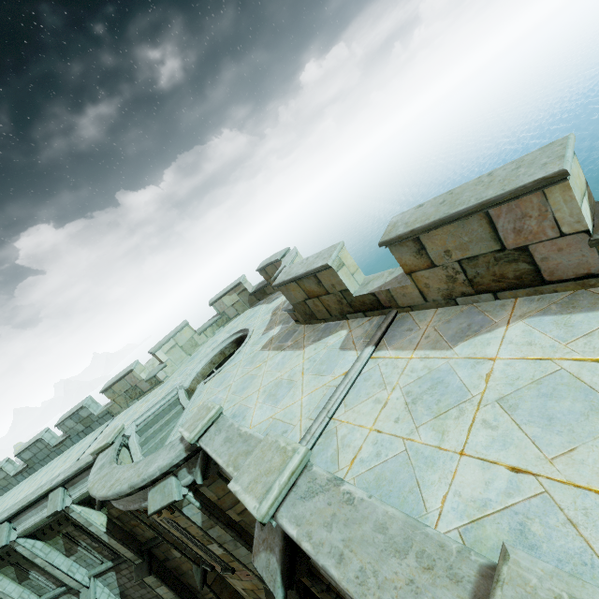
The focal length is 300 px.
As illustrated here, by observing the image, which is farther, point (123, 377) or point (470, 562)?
point (123, 377)

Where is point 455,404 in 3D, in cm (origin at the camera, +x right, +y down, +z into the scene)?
(171, 116, 329)

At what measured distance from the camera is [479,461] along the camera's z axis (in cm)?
267

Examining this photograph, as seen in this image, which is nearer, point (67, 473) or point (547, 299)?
point (547, 299)

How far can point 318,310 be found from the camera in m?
7.31

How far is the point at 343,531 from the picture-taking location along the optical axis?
277 centimetres

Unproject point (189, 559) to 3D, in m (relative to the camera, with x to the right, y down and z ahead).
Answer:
(-3.61, 8.52, 9.83)

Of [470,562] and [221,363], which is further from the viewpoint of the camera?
[221,363]

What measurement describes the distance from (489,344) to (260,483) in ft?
10.7

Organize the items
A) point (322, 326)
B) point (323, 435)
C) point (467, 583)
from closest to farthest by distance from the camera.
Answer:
point (467, 583) < point (323, 435) < point (322, 326)

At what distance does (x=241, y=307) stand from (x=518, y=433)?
13.8m

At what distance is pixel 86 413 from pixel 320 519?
16.4 meters

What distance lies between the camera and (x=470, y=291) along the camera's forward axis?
4.36 m

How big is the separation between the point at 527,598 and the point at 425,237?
3.66m

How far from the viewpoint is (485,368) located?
342cm

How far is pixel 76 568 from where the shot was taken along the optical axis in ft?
43.4

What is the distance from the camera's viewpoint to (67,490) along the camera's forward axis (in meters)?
11.6

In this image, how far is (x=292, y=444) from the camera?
3867mm

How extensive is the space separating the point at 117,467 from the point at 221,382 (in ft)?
11.5

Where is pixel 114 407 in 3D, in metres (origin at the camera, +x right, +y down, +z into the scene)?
(-9.08, 5.31, 14.71)

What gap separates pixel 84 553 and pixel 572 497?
1842cm

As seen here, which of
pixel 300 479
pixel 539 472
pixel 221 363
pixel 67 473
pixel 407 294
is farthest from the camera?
pixel 221 363

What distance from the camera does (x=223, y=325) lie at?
1573 cm
